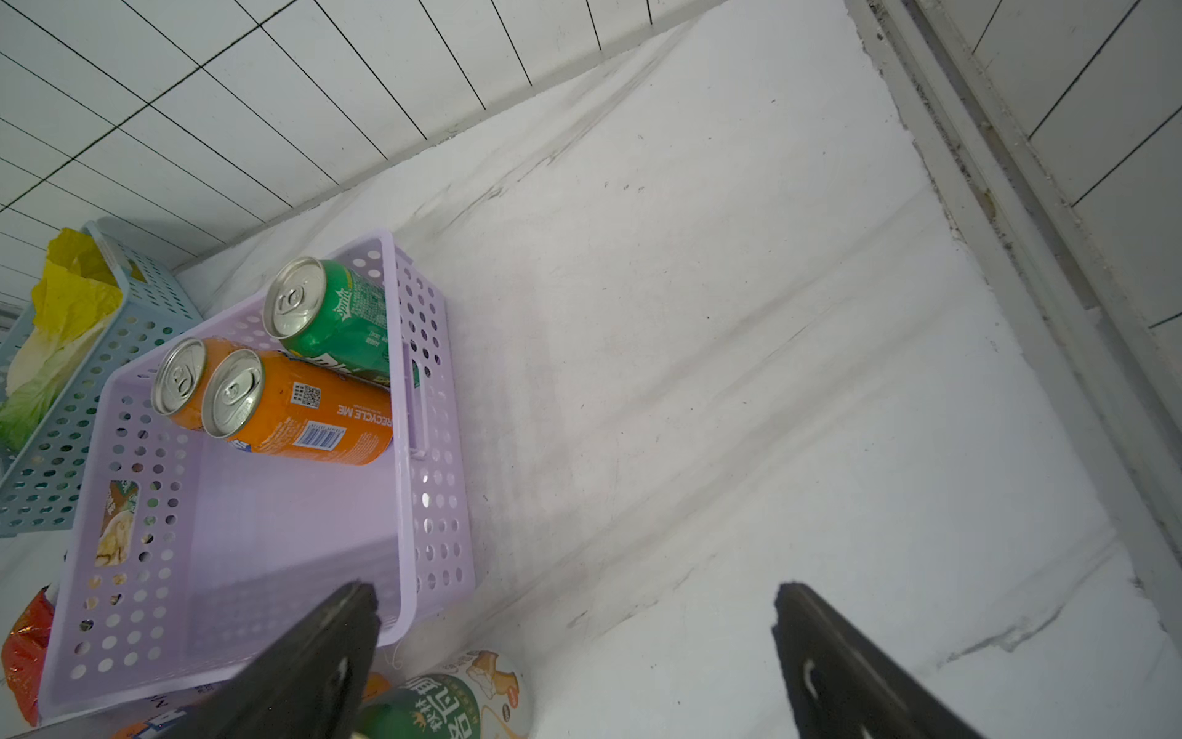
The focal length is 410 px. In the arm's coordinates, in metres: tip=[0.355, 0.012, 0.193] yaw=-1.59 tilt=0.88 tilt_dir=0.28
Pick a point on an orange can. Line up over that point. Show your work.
Orange can: at (281, 406)
Where the gripper would land: (676, 563)
Error right in the picture: about -0.227 m
Error up in the picture: about 0.084 m
Picture right, in the arm's axes = (cos(yaw), sin(yaw)) = (cos(-1.59), sin(-1.59)) = (-0.019, -1.000)
Picture up, in the arm's axes = (-sin(yaw), cos(yaw)) = (1.000, -0.019)
Move = error right * picture right + error up * picture up = -0.227 * (-0.019, -1.000) + 0.084 * (1.000, -0.019) = (0.088, 0.225) m
New position = tip + move = (0.355, 0.012) + (0.088, 0.225) = (0.443, 0.237) m
Length of the move = sqrt(0.088^2 + 0.225^2) = 0.242 m
Lined up before moving (within 0.02 m)? 0.242 >= 0.02, so no
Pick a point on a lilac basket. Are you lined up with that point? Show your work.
Lilac basket: at (252, 529)
Where the gripper would land: (676, 563)
Error right in the picture: about -0.382 m
Error up in the picture: about 0.017 m
Picture right, in the arm's axes = (cos(yaw), sin(yaw)) = (cos(-1.59), sin(-1.59)) = (-0.019, -1.000)
Picture up, in the arm's axes = (-sin(yaw), cos(yaw)) = (1.000, -0.019)
Move = error right * picture right + error up * picture up = -0.382 * (-0.019, -1.000) + 0.017 * (1.000, -0.019) = (0.024, 0.382) m
New position = tip + move = (0.355, 0.012) + (0.024, 0.382) = (0.379, 0.394) m
Length of the move = sqrt(0.024^2 + 0.382^2) = 0.383 m
Lined up (within 0.02 m)? 0.383 >= 0.02, so no
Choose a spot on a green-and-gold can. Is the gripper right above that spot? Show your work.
Green-and-gold can: at (326, 306)
Where the gripper would land: (676, 563)
Error right in the picture: about -0.193 m
Error up in the picture: about 0.139 m
Picture right, in the arm's axes = (cos(yaw), sin(yaw)) = (cos(-1.59), sin(-1.59)) = (-0.019, -1.000)
Picture up, in the arm's axes = (-sin(yaw), cos(yaw)) = (1.000, -0.019)
Move = error right * picture right + error up * picture up = -0.193 * (-0.019, -1.000) + 0.139 * (1.000, -0.019) = (0.143, 0.190) m
New position = tip + move = (0.355, 0.012) + (0.143, 0.190) = (0.498, 0.202) m
Length of the move = sqrt(0.143^2 + 0.190^2) = 0.238 m
Lined up (within 0.02 m)? 0.238 >= 0.02, so no
